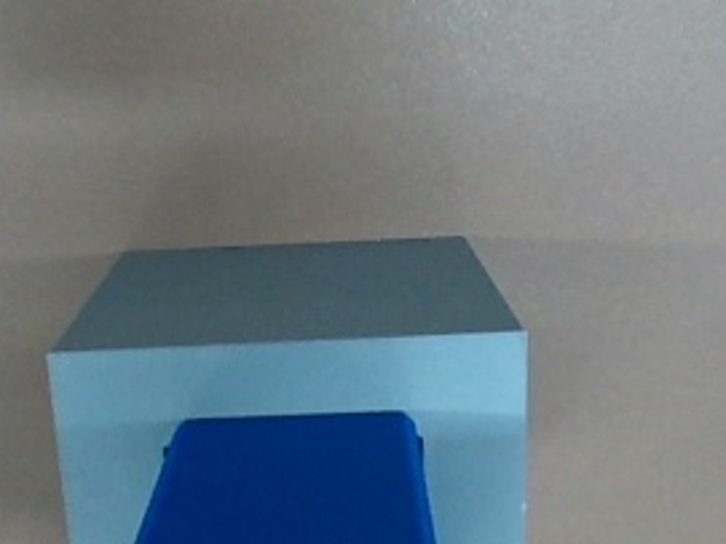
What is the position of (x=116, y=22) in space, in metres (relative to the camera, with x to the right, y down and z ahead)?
(-0.061, -0.062, 0.255)

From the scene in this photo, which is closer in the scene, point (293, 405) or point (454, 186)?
point (293, 405)

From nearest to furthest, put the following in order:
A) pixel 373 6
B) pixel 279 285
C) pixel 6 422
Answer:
pixel 279 285
pixel 373 6
pixel 6 422

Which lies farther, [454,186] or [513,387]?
[454,186]

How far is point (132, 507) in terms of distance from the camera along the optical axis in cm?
20.2

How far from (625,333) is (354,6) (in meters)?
0.113

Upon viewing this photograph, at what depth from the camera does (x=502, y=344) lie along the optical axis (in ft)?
0.638

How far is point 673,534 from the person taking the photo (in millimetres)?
296

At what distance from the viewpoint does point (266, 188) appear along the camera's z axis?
26.7 cm

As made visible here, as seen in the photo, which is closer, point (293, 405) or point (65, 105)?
point (293, 405)

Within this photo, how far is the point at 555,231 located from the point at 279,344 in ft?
0.352

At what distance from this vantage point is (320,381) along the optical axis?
19.6 cm

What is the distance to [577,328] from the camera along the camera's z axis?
0.919 feet

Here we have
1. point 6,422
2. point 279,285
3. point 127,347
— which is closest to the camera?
point 127,347

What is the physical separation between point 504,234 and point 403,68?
0.051 metres

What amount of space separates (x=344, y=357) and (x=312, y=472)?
0.026 m

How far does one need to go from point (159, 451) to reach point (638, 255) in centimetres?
14.2

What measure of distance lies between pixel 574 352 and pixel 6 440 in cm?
15.7

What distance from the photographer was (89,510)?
202 mm

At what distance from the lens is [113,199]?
266 millimetres

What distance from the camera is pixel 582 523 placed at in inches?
11.58

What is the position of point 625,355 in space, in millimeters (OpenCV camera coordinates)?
(72, 23, 282)

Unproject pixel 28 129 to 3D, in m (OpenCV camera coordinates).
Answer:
(-0.085, -0.036, 0.261)
